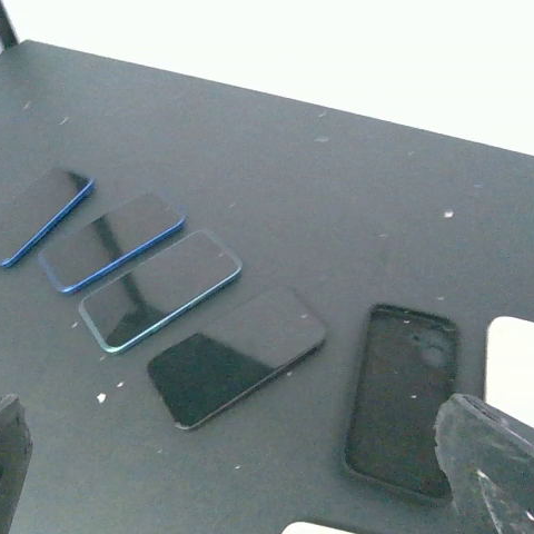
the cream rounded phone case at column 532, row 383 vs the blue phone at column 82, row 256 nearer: the cream rounded phone case
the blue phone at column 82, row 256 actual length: 15 centimetres
